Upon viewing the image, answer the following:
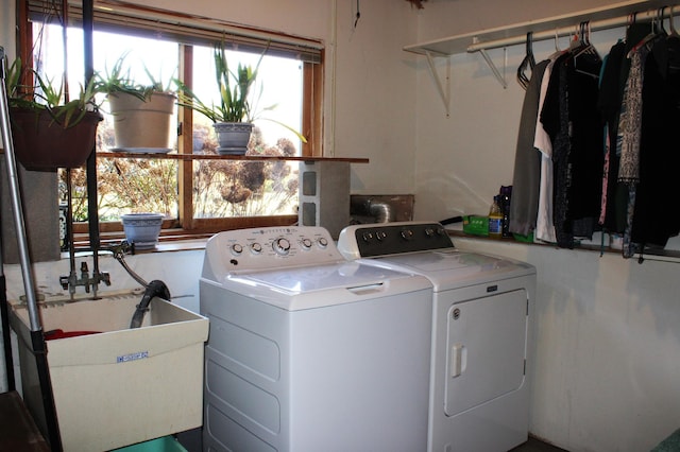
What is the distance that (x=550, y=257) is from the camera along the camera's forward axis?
2611mm

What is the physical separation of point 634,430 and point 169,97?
92.3 inches

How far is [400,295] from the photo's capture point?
6.30ft

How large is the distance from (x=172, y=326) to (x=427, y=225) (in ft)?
4.81

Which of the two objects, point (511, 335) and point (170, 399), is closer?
point (170, 399)

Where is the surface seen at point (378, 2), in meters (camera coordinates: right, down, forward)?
(0.22, -1.25, 3.13)

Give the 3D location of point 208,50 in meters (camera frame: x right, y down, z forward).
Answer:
(-0.61, -0.82, 2.61)

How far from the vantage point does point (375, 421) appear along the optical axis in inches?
74.2

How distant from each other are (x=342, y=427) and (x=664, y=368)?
4.62 feet

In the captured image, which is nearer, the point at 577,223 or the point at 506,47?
the point at 577,223

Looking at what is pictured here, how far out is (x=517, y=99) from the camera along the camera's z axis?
2873 mm

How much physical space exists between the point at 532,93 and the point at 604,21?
0.39 metres

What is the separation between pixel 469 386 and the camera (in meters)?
2.19

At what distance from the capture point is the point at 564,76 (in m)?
2.34

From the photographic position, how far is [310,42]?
2.86 metres

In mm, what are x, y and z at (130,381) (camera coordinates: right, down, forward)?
(-582, 432, 1551)

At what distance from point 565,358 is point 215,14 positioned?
7.34 feet

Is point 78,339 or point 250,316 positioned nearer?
point 78,339

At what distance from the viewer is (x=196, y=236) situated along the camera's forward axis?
8.64ft

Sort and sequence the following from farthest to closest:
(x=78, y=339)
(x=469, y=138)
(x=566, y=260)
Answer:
(x=469, y=138) → (x=566, y=260) → (x=78, y=339)

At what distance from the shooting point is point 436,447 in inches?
82.4

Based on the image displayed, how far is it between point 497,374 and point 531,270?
479 millimetres

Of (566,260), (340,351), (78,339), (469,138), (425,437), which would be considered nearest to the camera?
(78,339)
